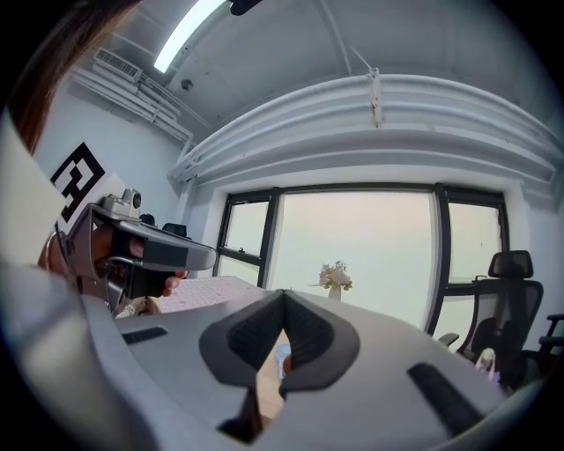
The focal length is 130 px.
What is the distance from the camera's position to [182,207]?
197.4 centimetres

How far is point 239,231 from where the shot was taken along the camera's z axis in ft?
6.12

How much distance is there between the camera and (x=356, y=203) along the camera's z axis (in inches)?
46.16

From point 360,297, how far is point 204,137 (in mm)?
3525

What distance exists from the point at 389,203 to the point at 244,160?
160.7cm

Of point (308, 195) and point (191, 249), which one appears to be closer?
point (191, 249)

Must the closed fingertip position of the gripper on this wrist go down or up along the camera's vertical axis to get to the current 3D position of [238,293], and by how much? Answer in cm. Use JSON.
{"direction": "down", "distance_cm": 41.6}

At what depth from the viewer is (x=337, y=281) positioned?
0.59 meters

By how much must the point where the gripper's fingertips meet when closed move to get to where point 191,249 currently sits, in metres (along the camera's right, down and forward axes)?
(-0.084, -0.029, 0.007)

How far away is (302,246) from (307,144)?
3.257 feet

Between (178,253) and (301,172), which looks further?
(301,172)

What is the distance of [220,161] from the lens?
1.44m

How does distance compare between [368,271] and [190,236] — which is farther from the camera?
[190,236]

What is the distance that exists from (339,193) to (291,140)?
689 mm

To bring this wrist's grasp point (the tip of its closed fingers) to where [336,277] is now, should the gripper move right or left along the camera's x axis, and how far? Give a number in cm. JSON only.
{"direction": "right", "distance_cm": 25.8}

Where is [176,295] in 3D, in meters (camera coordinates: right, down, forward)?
(-0.600, 0.390, 0.568)

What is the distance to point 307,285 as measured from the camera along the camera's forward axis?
4.094ft

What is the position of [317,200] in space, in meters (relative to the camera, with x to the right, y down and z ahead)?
(0.351, -0.267, 1.381)

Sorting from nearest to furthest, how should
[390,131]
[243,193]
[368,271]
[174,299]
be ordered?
[174,299], [390,131], [368,271], [243,193]

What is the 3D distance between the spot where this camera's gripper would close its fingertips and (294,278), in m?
1.33

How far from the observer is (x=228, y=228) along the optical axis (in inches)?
78.25

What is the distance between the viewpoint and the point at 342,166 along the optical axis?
37.80 inches

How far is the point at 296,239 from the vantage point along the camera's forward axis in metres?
1.41

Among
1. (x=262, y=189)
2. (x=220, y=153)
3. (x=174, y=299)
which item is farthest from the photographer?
(x=262, y=189)

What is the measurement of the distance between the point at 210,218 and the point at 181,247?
2.00 meters

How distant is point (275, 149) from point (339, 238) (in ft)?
3.51

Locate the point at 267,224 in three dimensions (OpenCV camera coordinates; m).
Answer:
(-0.198, -0.014, 1.521)
